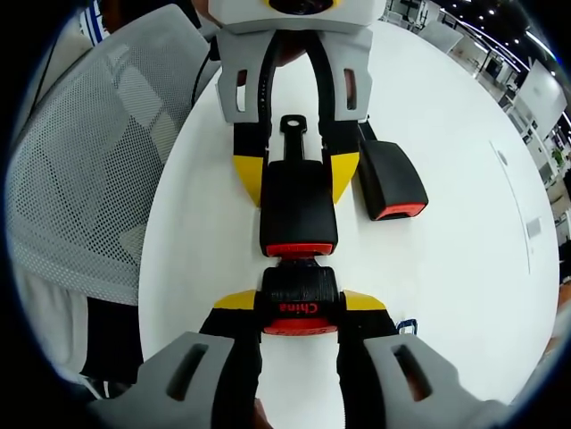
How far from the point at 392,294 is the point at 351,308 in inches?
2.89

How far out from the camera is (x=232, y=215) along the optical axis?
157 mm

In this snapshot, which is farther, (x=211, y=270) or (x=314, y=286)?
(x=211, y=270)

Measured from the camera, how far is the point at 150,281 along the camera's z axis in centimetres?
13.0

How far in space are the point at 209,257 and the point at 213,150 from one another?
0.115 metres

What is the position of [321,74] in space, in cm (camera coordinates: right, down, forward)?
(1.9, -8.6, 9.3)

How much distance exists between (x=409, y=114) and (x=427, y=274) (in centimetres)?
23.8

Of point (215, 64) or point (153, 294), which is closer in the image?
point (153, 294)

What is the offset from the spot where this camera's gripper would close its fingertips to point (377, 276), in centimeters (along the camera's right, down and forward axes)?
(6.6, -1.1, 1.1)

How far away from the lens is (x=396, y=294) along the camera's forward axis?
130 millimetres

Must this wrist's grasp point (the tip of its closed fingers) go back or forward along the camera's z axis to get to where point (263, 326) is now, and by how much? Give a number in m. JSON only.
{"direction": "back", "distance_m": 0.028}

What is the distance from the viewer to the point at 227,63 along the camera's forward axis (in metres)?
0.078

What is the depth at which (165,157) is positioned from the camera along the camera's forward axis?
19.2 cm

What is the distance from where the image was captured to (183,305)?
0.125 metres

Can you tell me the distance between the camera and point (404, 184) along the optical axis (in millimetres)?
132

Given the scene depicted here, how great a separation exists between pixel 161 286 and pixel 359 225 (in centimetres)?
18.3

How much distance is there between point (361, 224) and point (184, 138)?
225mm

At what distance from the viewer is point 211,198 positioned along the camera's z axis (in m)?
0.163

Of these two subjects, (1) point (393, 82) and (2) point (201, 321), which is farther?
(1) point (393, 82)

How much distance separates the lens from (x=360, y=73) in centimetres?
8.5

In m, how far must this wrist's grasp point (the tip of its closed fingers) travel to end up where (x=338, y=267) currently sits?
0.041

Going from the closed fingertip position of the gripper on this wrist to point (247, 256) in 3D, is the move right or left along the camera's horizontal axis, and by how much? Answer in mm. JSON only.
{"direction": "left", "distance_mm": 38}

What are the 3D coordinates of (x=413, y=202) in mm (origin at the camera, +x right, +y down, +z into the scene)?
(95, -9, 125)

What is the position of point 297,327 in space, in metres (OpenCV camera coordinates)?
(0.004, 0.066, 0.097)

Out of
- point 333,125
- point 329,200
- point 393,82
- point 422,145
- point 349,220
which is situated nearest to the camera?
point 333,125

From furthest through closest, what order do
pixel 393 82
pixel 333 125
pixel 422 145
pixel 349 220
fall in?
pixel 393 82 > pixel 422 145 > pixel 349 220 > pixel 333 125

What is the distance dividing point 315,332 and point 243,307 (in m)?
0.051
